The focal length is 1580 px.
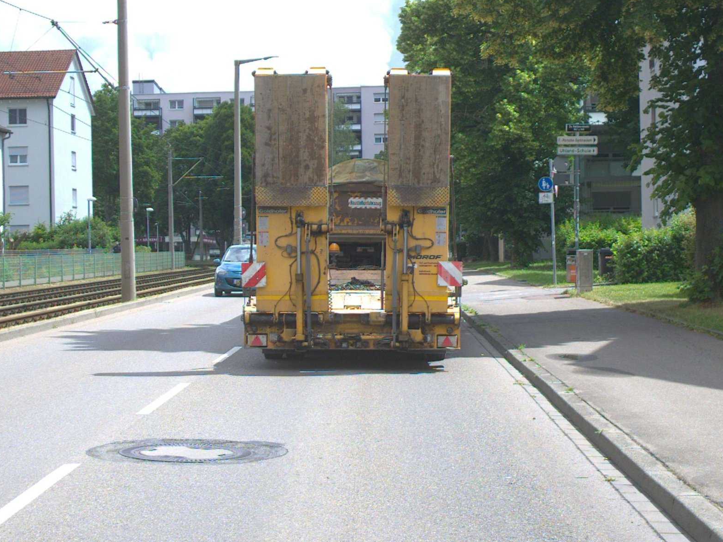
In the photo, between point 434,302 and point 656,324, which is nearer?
point 434,302

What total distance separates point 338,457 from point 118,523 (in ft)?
9.10

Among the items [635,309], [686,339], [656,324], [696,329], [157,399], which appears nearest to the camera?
[157,399]

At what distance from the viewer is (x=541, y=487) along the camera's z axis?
9.96m

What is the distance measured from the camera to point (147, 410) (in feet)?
45.9

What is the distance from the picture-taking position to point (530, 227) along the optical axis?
7135 centimetres

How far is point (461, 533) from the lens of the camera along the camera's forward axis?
8353 millimetres

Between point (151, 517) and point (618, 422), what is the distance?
4972 mm

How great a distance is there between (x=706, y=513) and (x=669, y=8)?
16976 millimetres

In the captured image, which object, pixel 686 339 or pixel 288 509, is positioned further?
pixel 686 339

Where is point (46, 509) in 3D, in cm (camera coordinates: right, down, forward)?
(-176, 132, 878)

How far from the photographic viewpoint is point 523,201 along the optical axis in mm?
70715

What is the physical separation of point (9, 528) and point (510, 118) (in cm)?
6292

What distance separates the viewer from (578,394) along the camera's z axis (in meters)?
14.7

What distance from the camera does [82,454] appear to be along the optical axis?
1114cm

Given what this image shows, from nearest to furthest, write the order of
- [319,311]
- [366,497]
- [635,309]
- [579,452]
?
[366,497] → [579,452] → [319,311] → [635,309]

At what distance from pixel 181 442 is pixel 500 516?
3767mm

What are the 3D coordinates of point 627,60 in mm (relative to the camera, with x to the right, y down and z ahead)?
(5057, -3975, 30104)

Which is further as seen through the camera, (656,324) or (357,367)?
(656,324)

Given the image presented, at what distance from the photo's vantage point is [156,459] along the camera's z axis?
1084 centimetres

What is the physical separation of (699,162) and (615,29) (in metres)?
4.10

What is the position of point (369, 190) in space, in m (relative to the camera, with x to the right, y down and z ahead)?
(0.16, -1.47, 28.88)

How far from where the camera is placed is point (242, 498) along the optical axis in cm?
930
